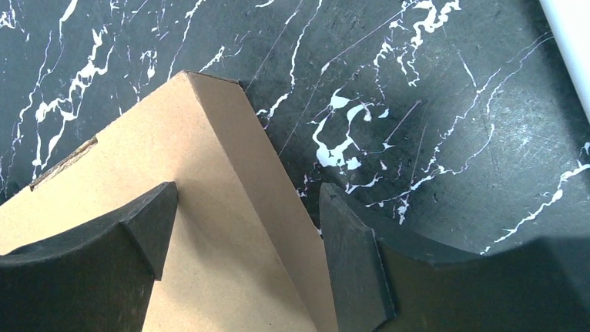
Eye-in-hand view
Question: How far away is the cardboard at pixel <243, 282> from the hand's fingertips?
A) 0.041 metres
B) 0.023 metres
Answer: A

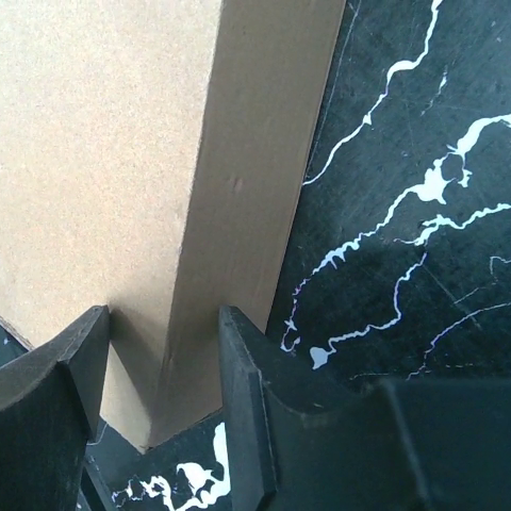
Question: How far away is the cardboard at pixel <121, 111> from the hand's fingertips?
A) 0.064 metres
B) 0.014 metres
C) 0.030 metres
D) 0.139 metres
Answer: A

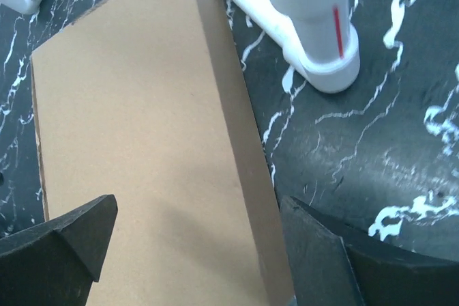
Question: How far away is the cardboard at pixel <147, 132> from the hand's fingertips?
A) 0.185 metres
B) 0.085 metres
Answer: B

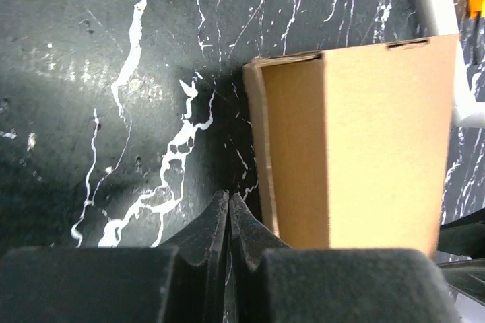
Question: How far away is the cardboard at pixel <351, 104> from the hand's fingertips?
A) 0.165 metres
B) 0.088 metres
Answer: B

